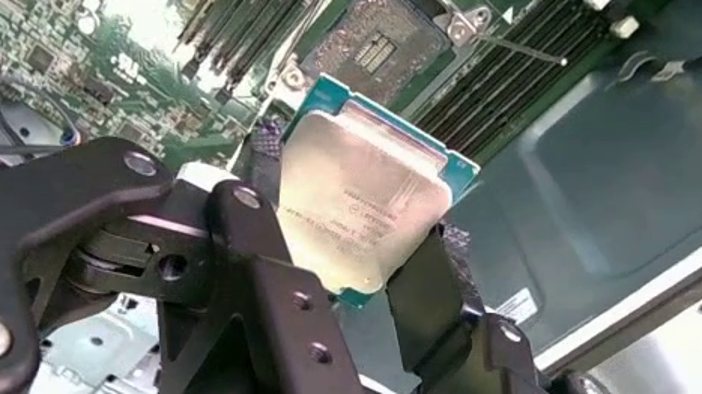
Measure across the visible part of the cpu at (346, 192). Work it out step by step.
Real size ≈ 4.2 cm
Endpoints: (282, 152), (422, 240)
Size in the image = √((422 − 282)² + (240 − 152)²) = 165 px
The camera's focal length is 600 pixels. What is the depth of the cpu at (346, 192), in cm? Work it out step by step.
Distance = focal length × real size ÷ size in the image = 600 × 4.2 ÷ 165 = 15.3 cm
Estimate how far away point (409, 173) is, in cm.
14.0
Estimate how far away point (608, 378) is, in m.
0.39
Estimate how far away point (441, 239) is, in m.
0.15
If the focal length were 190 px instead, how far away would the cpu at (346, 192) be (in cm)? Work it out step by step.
Distance = focal length × real size ÷ size in the image = 190 × 4.2 ÷ 165 = 4.8 cm
